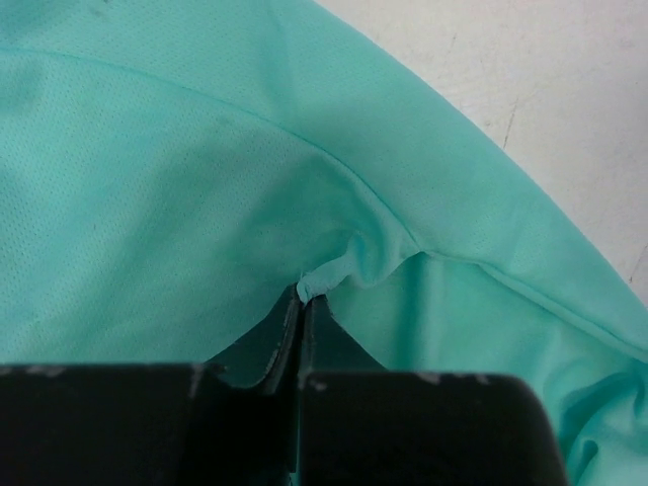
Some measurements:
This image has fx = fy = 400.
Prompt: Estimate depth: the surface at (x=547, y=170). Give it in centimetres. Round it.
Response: Roughly 18 centimeters.

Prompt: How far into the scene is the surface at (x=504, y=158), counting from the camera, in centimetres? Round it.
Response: The camera is 16 centimeters from the surface at (x=504, y=158).

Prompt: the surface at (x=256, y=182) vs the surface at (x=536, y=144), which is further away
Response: The surface at (x=536, y=144).

